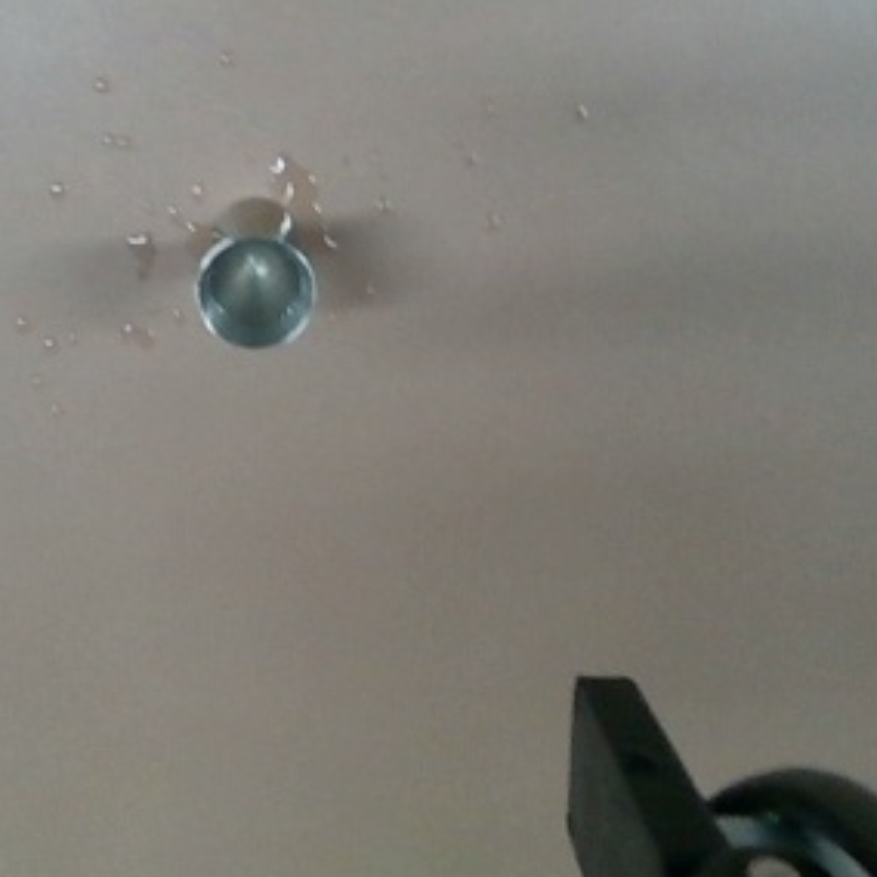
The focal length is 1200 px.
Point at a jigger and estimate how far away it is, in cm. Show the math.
Position in the image: (257, 291)
Edge pixels: (199, 273), (313, 273)
Apparent size = 313 − 199 = 114 px
Physical size ≈ 4.6 cm
Depth = focal length × physical size / apparent size = 1200 × 4.6 / 114 = 48.4 cm
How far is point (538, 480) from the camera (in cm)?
62.6
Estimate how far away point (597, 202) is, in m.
0.59
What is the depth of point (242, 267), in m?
0.48
